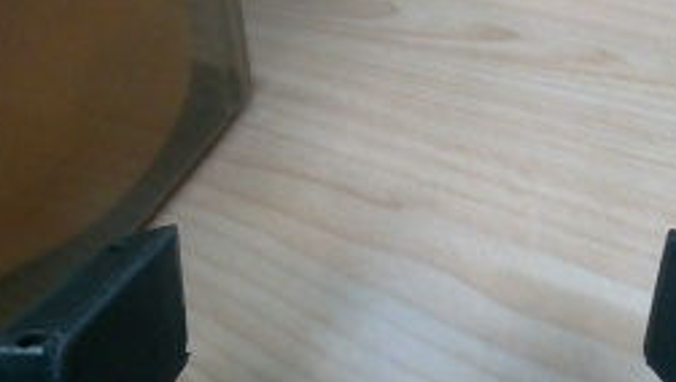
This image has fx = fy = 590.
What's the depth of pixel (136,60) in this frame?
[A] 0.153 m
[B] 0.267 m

[A] 0.153 m

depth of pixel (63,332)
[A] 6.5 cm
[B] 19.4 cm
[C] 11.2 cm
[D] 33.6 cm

[A] 6.5 cm

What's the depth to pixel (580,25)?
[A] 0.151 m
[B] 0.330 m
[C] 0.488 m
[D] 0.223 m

[D] 0.223 m

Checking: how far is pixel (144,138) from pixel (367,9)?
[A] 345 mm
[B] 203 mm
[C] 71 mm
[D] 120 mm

[D] 120 mm

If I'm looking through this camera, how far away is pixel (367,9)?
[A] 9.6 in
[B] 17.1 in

[A] 9.6 in

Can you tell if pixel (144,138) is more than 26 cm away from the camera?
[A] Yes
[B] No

[B] No

